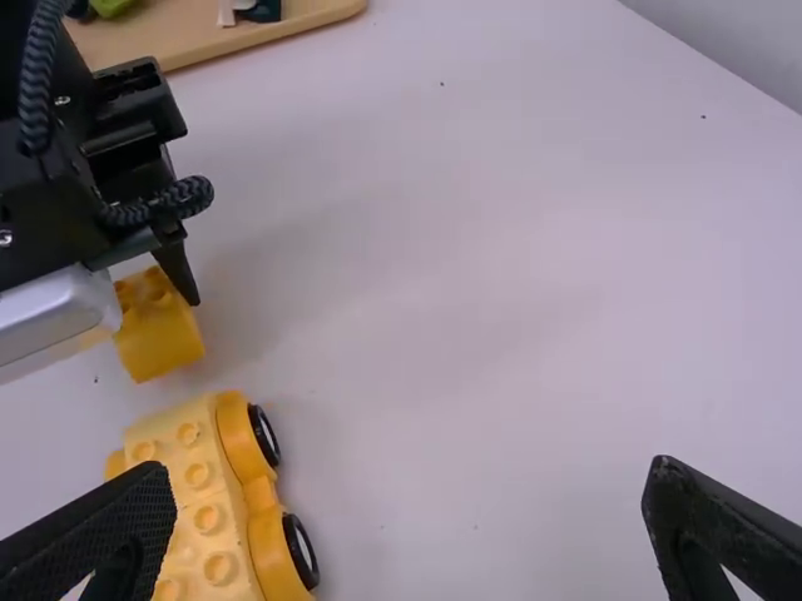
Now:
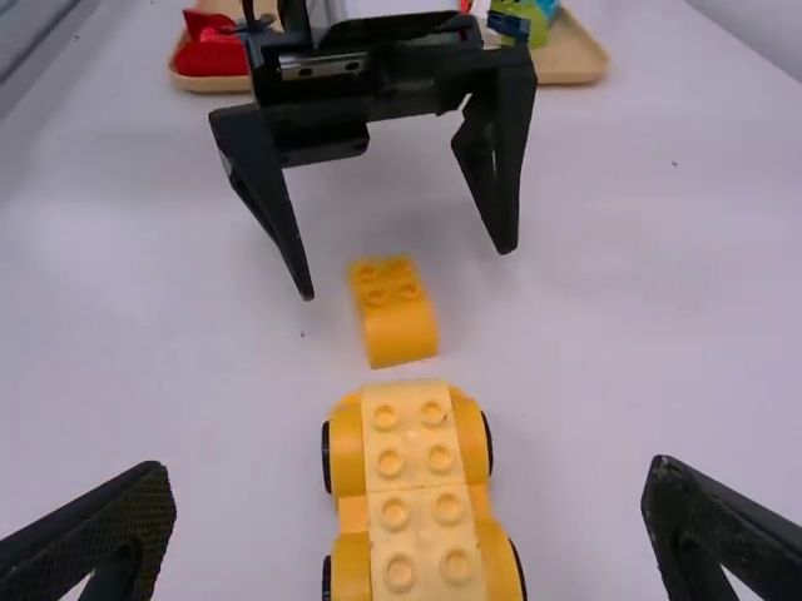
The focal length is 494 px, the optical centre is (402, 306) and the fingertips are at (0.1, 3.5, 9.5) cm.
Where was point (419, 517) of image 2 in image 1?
[183, 536]
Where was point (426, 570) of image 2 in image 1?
[190, 582]
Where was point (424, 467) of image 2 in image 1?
[185, 487]
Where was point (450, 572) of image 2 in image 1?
[212, 577]
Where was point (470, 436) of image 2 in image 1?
[238, 436]
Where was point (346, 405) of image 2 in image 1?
[118, 450]
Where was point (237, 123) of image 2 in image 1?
out of view
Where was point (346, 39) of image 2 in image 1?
out of view
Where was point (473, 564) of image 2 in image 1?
[234, 562]
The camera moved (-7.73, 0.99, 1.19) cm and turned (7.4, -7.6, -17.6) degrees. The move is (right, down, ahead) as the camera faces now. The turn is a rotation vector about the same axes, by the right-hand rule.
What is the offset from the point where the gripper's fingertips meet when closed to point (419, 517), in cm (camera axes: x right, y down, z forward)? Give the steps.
Same point in image 1: (183, 536)
Lens distortion: small
Without the rotation = (183, 536) rotated by (-7.4, 7.6, 17.6) degrees = (178, 532)
Parallax in x = 178 - 419 = -241 px
Pixels from centre = 178 - 402 = -224 px
Depth = (focal length · move right - pixels from centre · move ahead) / parallax = (494 · (-7.73) - (-224) · 1.19) / (-241) = (-3818.62 - (-266.56)) / (-241) = -3552.06 / (-241) = 14.7 cm
Right of the camera = (x - centre x) · depth / focal length = (419 - 402) · 14.7 / 494 = 0.5 cm
Down from the camera = (y - centre y) · depth / focal length = (517 - 306) · 14.7 / 494 = 6.3 cm
Offset = (right, down, depth) - fingertips = (0.5, 6.3, 14.7) - (0.1, 3.5, 9.5) = (0.4, 2.8, 5.2) cm
Between the fingers? no
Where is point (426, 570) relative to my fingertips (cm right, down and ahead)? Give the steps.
Same point in image 1: (190, 582)
Lens distortion: small
Without the rotation = (190, 582) rotated by (-7.4, 7.6, 17.6) degrees = (168, 581)
Parallax in x = 168 - 426 = -258 px
Pixels from centre = 168 - 402 = -234 px
Depth = (focal length · move right - pixels from centre · move ahead) / parallax = (494 · (-7.73) - (-234) · 1.19) / (-258) = (-3818.62 - (-278.46)) / (-258) = -3540.16 / (-258) = 13.7 cm
Right of the camera = (x - centre x) · depth / focal length = (426 - 402) · 13.7 / 494 = 0.7 cm
Down from the camera = (y - centre y) · depth / focal length = (570 - 306) · 13.7 / 494 = 7.3 cm
Offset = (right, down, depth) - fingertips = (0.7, 7.3, 13.7) - (0.1, 3.5, 9.5) = (0.6, 3.8, 4.2) cm
Between the fingers? no
